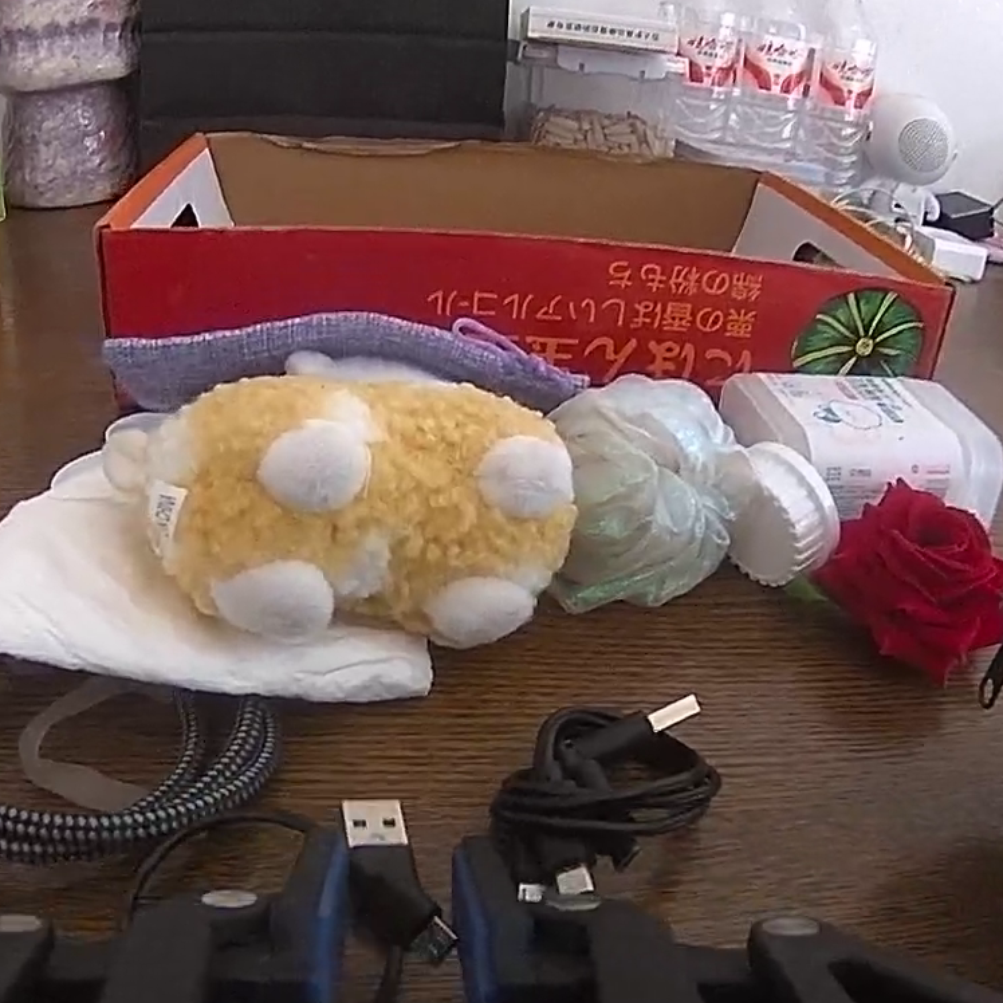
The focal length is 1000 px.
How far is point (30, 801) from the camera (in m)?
0.201
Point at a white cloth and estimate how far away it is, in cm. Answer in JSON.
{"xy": [169, 621], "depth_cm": 21.2}
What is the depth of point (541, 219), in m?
0.531
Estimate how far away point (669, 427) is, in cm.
24.7
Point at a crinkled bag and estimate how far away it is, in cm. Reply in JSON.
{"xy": [645, 507], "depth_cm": 24.6}
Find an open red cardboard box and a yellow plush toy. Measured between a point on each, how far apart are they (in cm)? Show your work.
Open red cardboard box: at (524, 299), depth ≈ 33.6 cm
Yellow plush toy: at (370, 514), depth ≈ 21.0 cm
Offset across the image ≈ 10.1 cm
Depth offset = 33.6 − 21.0 = 12.6 cm
Straight-line distance = √(offset across the image² + depth offset²) = √(10.1² + 12.6²) = 16.1 cm
